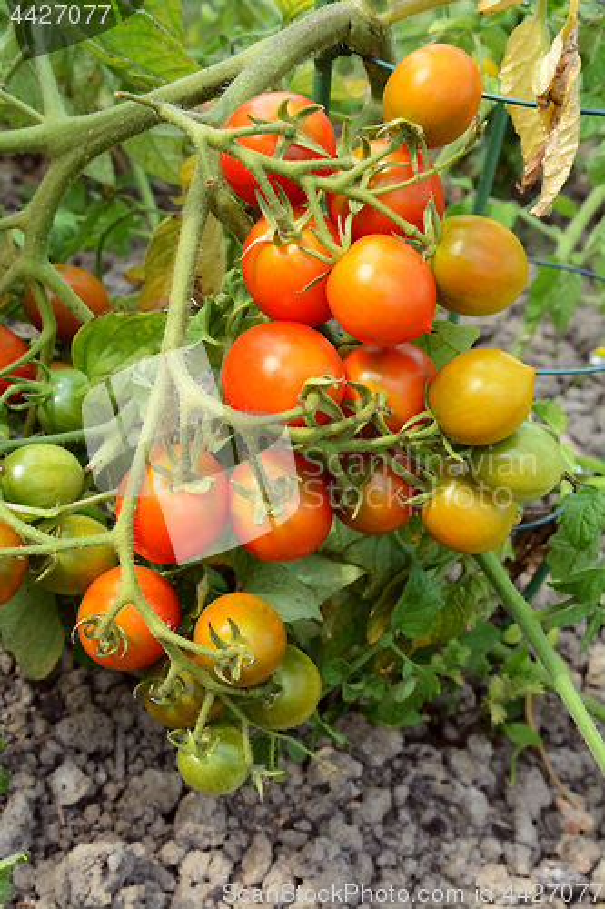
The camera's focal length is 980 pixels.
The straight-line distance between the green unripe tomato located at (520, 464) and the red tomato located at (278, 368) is 10 cm.
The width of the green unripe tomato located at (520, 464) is 3 cm.
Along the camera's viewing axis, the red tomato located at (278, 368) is 33 cm out.
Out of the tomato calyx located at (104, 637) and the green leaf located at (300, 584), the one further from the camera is the green leaf.
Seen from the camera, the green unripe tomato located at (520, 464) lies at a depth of 36 cm.
